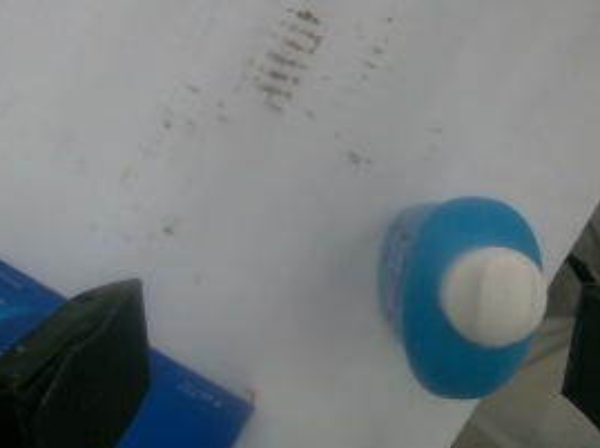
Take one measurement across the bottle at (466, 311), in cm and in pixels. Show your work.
Actual size ≈ 7.6 cm
Edges: (444, 203), (484, 393)
Apparent size = √((484 - 444)² + (393 - 203)²) = 194 px
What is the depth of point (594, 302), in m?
0.087
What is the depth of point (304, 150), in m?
0.345
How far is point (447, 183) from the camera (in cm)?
33.9
